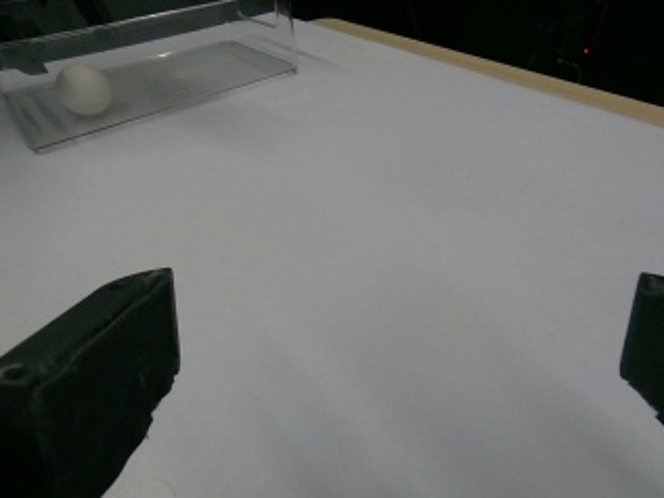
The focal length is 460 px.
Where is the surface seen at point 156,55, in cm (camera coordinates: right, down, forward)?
(-14.4, -15.9, 37.7)

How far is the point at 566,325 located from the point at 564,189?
0.119 m

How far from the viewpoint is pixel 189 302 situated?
0.228 m

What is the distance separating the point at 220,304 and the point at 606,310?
0.184 metres

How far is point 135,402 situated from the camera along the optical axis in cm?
7.5

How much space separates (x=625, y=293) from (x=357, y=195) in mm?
160

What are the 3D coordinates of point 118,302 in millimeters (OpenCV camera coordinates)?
(-34, 9, 74)

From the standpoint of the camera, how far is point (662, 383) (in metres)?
0.077

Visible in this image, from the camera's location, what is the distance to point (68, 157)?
1.166 ft

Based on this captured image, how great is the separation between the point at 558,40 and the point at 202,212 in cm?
149.8

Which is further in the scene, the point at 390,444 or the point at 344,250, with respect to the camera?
the point at 344,250

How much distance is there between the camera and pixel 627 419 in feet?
0.543

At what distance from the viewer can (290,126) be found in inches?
14.84

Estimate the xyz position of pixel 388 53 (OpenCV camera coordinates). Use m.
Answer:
(0.065, -0.223, 0.515)

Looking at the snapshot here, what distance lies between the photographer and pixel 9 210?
304 mm

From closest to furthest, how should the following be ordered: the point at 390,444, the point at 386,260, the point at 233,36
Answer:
the point at 390,444 < the point at 386,260 < the point at 233,36

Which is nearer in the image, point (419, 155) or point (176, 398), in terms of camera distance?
point (176, 398)

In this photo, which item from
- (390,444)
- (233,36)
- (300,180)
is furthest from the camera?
(233,36)

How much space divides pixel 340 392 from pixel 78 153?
0.295 meters

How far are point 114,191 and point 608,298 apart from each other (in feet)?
0.996

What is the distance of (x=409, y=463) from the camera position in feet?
0.523

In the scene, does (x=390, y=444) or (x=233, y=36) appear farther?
(x=233, y=36)

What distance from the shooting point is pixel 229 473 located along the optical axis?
16.1 cm
